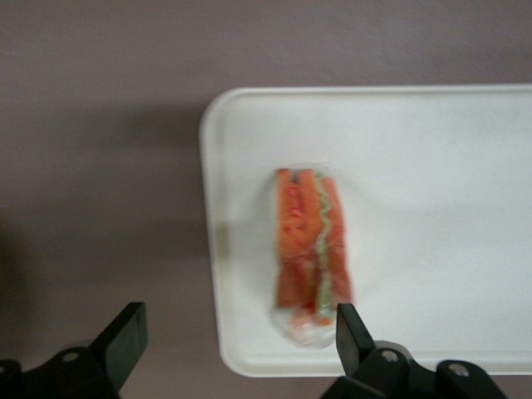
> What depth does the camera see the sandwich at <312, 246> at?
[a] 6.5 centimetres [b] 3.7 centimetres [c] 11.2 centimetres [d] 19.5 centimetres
[d] 19.5 centimetres
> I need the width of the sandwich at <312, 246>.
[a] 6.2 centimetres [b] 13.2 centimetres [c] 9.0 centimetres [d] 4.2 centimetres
[d] 4.2 centimetres
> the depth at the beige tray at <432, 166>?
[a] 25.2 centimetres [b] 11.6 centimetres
[a] 25.2 centimetres
